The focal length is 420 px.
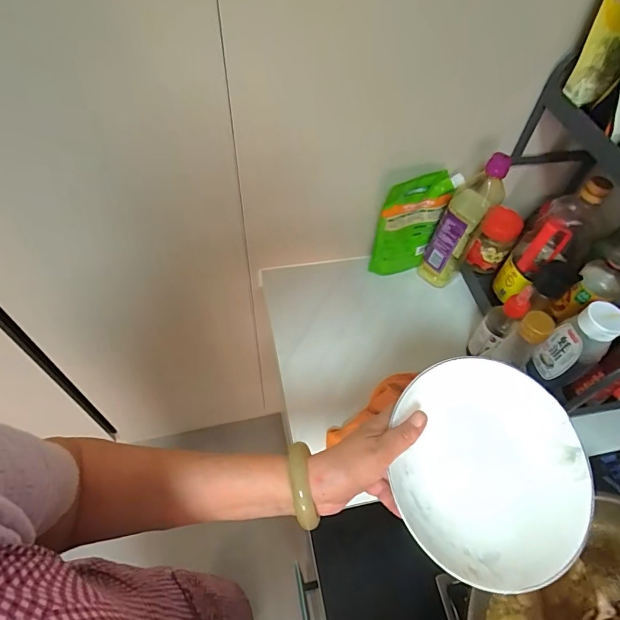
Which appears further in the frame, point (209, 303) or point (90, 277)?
point (209, 303)

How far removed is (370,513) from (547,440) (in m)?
0.31

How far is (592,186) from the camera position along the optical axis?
57.9 centimetres

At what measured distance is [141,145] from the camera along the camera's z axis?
46.8 centimetres

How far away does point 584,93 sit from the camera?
0.60 m

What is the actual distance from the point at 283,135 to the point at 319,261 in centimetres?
32.4

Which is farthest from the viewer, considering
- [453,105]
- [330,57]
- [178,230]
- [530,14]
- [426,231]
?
[426,231]

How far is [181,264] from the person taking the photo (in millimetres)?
714

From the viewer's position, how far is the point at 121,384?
2.901 ft

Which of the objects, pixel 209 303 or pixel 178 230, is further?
pixel 209 303

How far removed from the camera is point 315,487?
1.061ft

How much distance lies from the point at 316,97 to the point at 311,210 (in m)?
0.24

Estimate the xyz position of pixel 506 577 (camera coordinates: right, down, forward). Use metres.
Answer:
(0.168, 0.229, 0.342)

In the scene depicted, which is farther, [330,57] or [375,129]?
[375,129]

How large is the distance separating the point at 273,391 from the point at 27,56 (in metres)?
0.74

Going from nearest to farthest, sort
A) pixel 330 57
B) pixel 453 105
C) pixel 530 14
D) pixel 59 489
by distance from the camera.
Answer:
pixel 59 489 → pixel 330 57 → pixel 530 14 → pixel 453 105

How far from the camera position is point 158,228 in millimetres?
637

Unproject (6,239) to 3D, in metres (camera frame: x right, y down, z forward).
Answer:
(-0.436, -0.098, 0.619)

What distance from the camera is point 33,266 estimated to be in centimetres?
66.5

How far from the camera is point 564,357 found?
0.61 m

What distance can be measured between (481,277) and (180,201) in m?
0.53

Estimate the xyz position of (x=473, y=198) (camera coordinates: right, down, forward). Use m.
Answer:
(0.266, -0.179, 0.686)

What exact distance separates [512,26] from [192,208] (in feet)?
1.49
